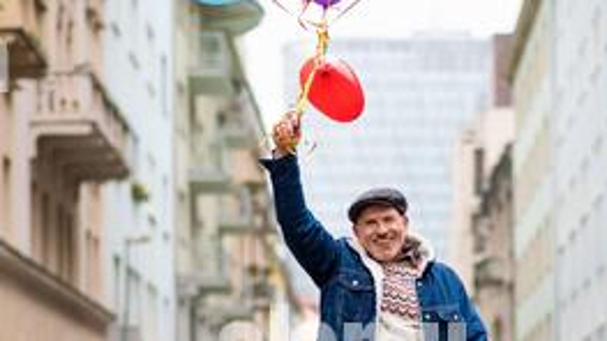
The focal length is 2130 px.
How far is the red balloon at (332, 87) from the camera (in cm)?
918.8
